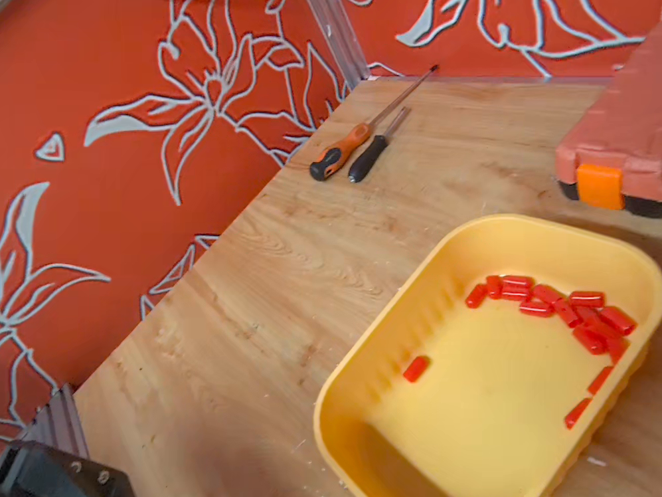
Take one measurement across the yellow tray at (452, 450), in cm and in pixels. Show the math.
Physical span ≈ 16.9 cm
Opposite edges: (390, 302), (586, 445)
Apparent span = √((586 − 390)² + (445 − 302)²) = 243 px
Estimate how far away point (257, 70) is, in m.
0.764
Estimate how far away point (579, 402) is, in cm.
32.6
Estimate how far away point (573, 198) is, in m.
0.421
